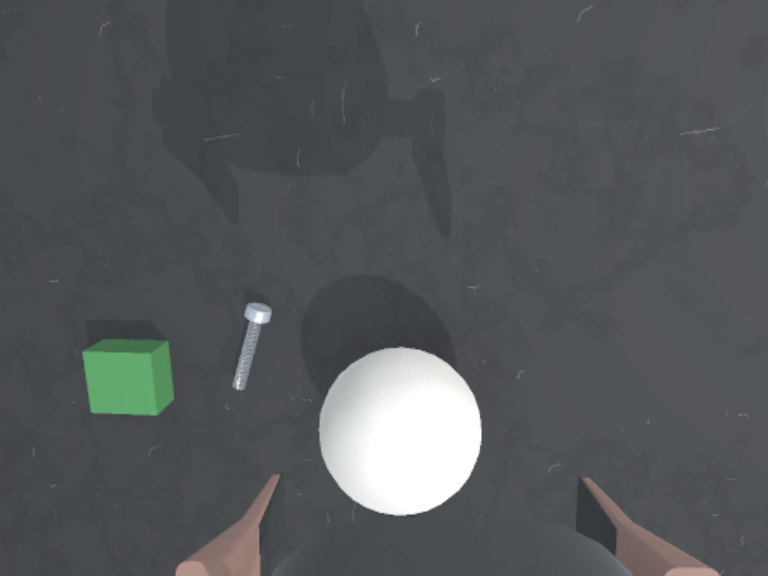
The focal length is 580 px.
gripper advance needed to reach the bolt at (251, 341)	109 millimetres
lateral correction for the block	Left
fingertips to the ball	8 millimetres to the left, 1 millimetre up, 50 millimetres forward
tool tip to the point at (755, 480)	193 millimetres
sideways offset of the point at (533, 128) from fingertips	47 millimetres to the right
lateral correction for the bolt at (251, 341)	75 millimetres to the left
